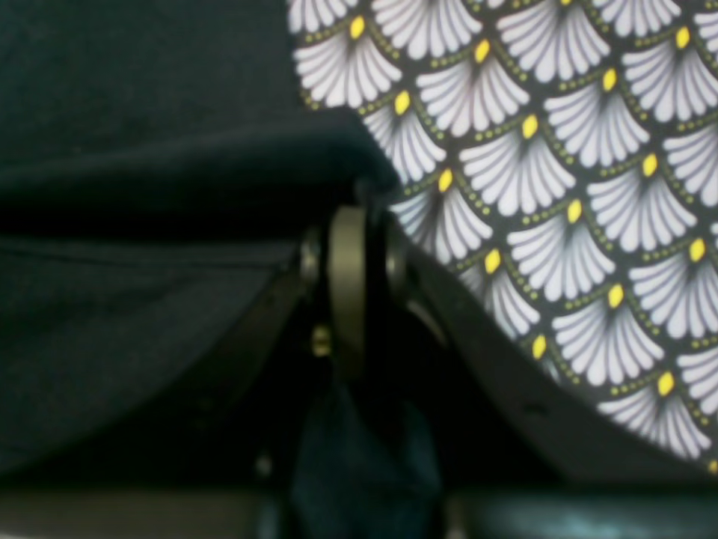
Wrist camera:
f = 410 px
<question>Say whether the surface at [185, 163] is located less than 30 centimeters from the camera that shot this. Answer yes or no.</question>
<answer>yes</answer>
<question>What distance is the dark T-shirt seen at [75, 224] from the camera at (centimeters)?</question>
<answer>It's about 11.9 centimeters away.</answer>
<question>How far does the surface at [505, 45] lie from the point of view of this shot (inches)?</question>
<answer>That's 5.1 inches.</answer>
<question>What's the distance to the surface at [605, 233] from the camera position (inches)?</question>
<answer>It's roughly 4.9 inches from the lens.</answer>
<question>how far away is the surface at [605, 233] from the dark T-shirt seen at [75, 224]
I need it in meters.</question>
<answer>About 0.157 meters apart.</answer>
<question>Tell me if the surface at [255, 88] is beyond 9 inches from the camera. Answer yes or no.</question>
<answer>no</answer>
